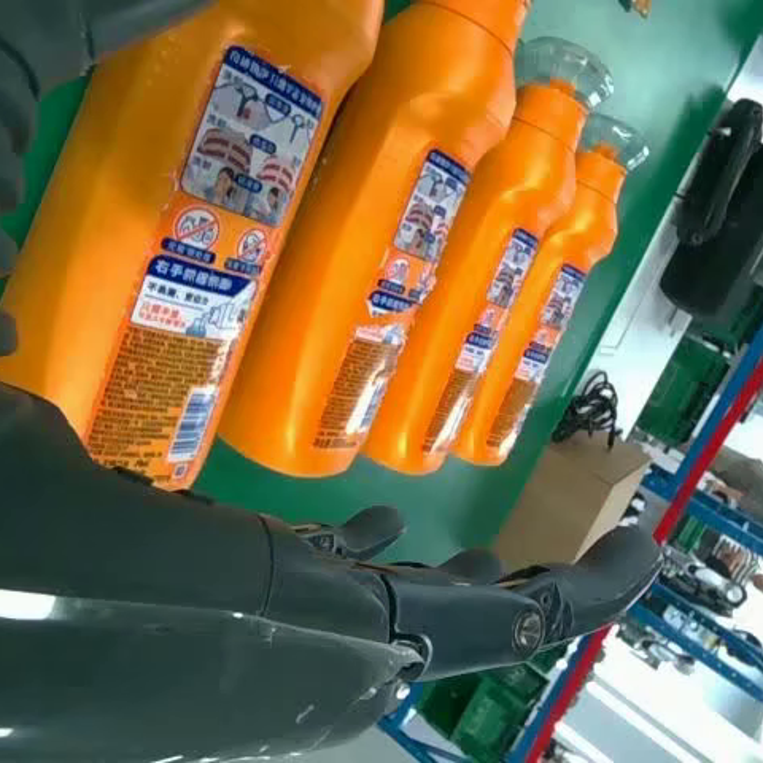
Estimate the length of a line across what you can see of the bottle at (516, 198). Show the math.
Actual size ≈ 29.3 cm
Edge pixels: (409, 472), (577, 46)
Size in the image = sqrt((577 - 409)^2 + (472 - 46)^2) = 458 px
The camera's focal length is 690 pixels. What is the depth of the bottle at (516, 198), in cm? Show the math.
Depth = focal length * actual size / size in the image = 690 * 29.3 / 458 = 44.1 cm
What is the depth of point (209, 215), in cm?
23.4
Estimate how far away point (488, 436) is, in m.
0.552
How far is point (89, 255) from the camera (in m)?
0.218
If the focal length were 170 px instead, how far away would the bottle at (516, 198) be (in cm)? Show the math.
Depth = focal length * actual size / size in the image = 170 * 29.3 / 458 = 10.9 cm
